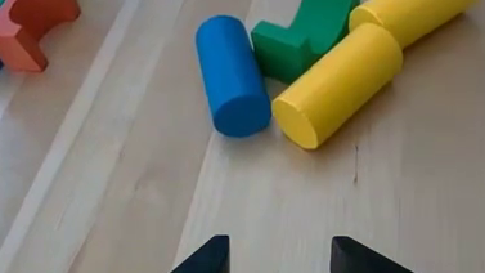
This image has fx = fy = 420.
the blue cylinder width estimate ... 2.8 cm
farther from viewpoint the red arch block seen at (41, 7) vs the blue cylinder ... the red arch block
Euclidean the red arch block seen at (41, 7)–the blue cylinder seen at (233, 79) ... 16.8 cm
the green block seen at (290, 48) depth (from camera) ... 20.2 cm
